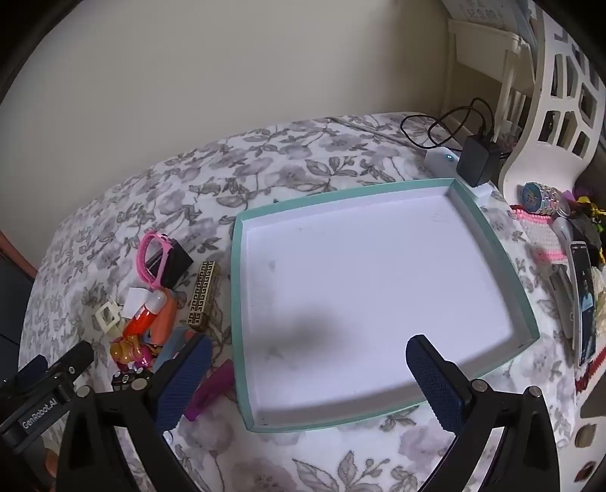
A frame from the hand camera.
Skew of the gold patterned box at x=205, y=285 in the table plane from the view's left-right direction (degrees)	87 deg
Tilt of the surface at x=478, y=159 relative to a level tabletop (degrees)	88 deg
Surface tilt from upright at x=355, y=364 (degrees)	90 deg
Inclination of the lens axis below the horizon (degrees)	54 deg
